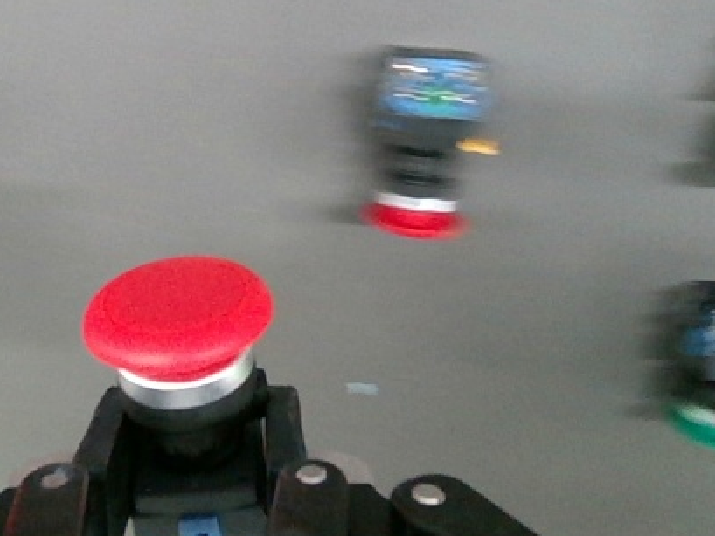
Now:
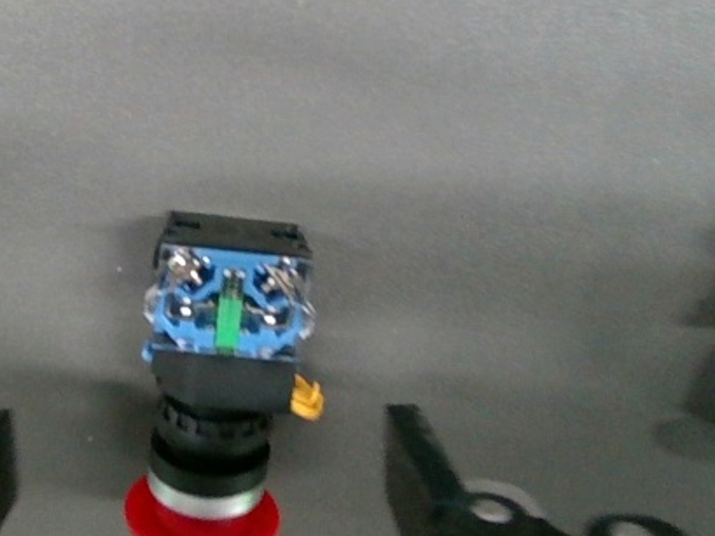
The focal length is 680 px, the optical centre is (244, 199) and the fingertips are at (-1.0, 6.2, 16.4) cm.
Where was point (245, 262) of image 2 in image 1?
[447, 65]
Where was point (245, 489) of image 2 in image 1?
[448, 196]
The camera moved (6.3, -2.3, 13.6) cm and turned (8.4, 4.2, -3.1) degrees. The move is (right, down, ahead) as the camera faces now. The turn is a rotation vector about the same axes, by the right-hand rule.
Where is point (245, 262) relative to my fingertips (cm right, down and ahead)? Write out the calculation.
In image 1: (447, 65)
Lens distortion: small
Corrected for the turn = (447, 65) rotated by (-8.4, -4.2, 3.1) degrees = (395, 177)
Shift in x = 395 - 245 = 150 px
Pixels from centre = 395 - 244 = 151 px
Depth = (focal length × move right - pixels from centre × move ahead) / shift = (680 × 6.3 - 151 × 13.6) / 150 = (4284 - 2053.6) / 150 = 2230.4 / 150 = 14.9 cm
Right of the camera = (x - centre x) × depth / focal length = (245 - 244) × 14.9 / 680 = 0.0 cm
Down from the camera = (y - centre y) × depth / focal length = (262 - 199) × 14.9 / 680 = 1.4 cm
From the fingertips = (right, down, depth) - fingertips = (0.0, 1.4, 14.9) - (-1.0, 6.2, 16.4) = (1.0, -4.8, -1.5) cm
Would the fingertips close on that exact spot? no
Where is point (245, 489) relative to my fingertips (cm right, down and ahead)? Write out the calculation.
In image 1: (448, 196)
Lens distortion: small
Corrected for the turn = (448, 196) rotated by (-8.4, -4.2, 3.1) degrees = (394, 305)
Shift in y = 305 - 489 = -184 px
Pixels from centre = 305 - 199 = 106 px
Depth = (focal length × move down - pixels from centre × move ahead) / shift = (680 × (-2.3) - 106 × 13.6) / (-184) = (-1564 - 1441.6) / (-184) = -3005.6 / (-184) = 16.3 cm
Right of the camera = (x - centre x) × depth / focal length = (245 - 244) × 16.3 / 680 = 0.0 cm
Down from the camera = (y - centre y) × depth / focal length = (489 - 199) × 16.3 / 680 = 7.0 cm
From the fingertips = (right, down, depth) - fingertips = (0.0, 7.0, 16.3) - (-1.0, 6.2, 16.4) = (1.0, 0.8, -0.1) cm
Would the fingertips close on that exact spot? yes
